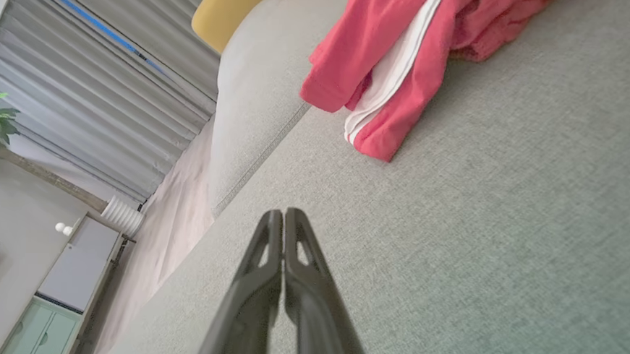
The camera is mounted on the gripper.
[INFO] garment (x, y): (437, 12)
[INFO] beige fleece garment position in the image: Not in this picture
